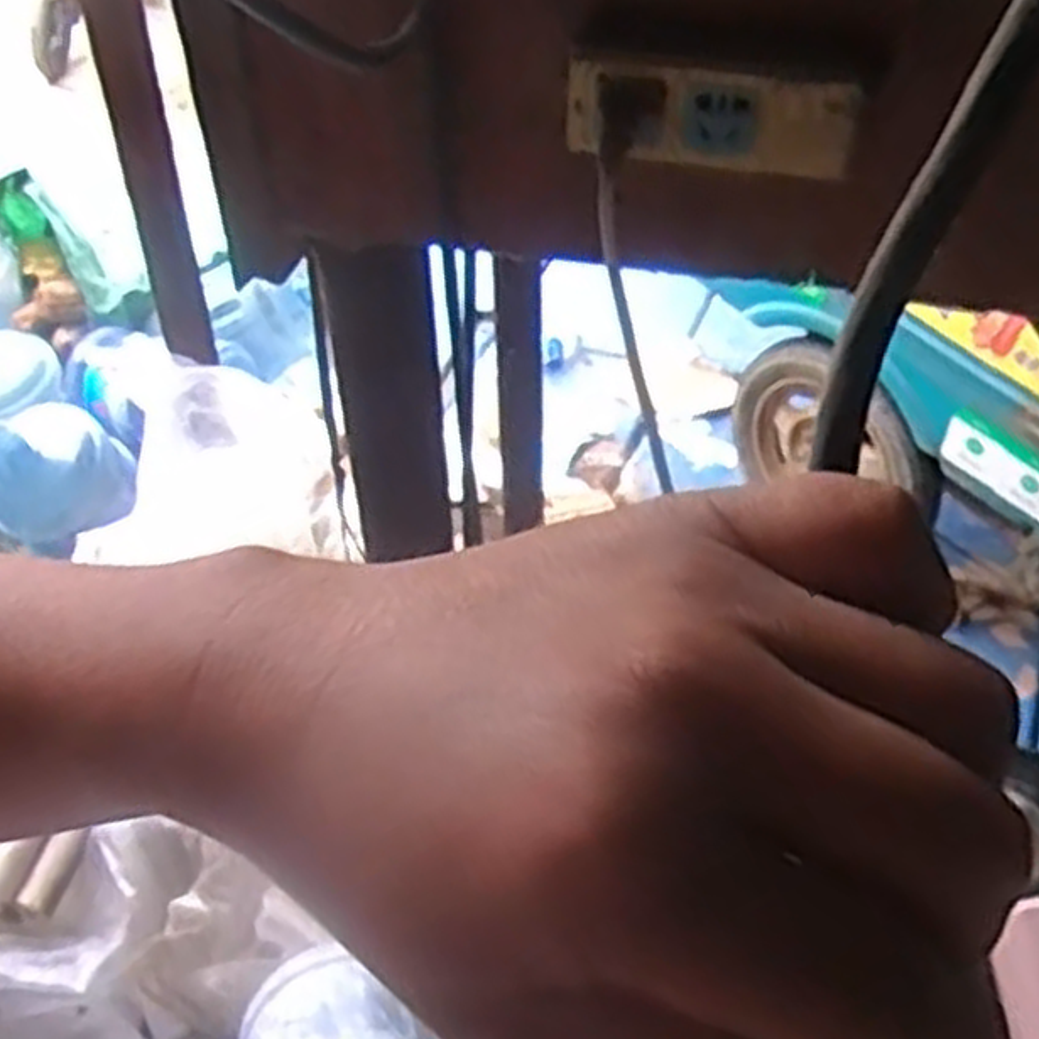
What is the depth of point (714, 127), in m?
0.54
